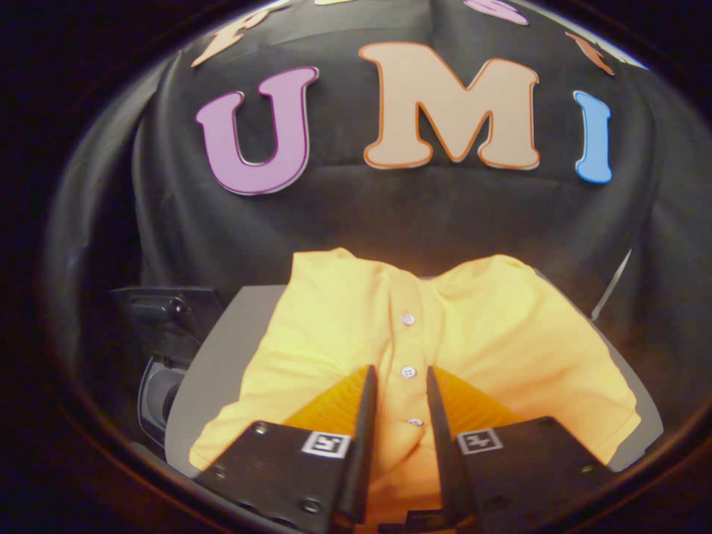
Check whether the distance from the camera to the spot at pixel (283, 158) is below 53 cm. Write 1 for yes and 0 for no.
1
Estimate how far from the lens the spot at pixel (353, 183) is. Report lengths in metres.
I'd say 0.420 m.
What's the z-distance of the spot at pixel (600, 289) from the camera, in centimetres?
The camera is 48.6 cm from the spot at pixel (600, 289).
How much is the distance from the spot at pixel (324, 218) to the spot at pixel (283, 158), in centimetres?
Best guess: 16.4 cm.
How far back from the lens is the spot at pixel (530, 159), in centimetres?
Looks like 32.2 cm.
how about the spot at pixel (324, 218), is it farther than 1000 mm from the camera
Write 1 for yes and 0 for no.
0
